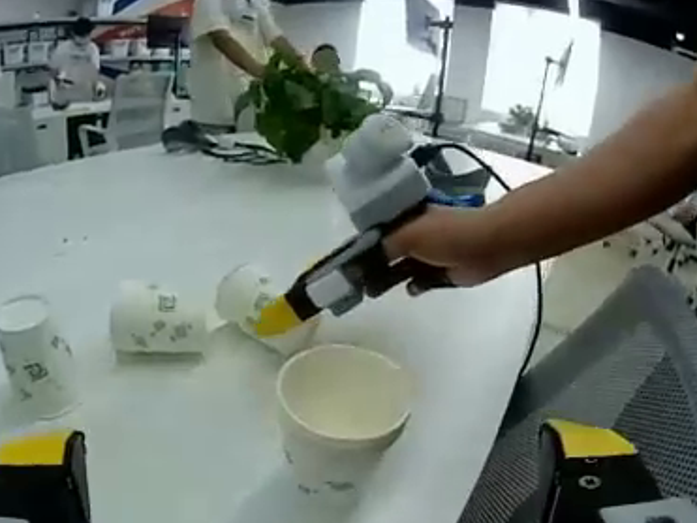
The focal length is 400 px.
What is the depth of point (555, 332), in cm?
181.9
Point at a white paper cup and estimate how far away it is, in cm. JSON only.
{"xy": [342, 394], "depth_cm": 22.8}
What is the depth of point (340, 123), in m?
0.865
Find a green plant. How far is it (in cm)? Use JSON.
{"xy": [299, 106], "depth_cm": 80.4}
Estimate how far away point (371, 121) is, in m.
0.286
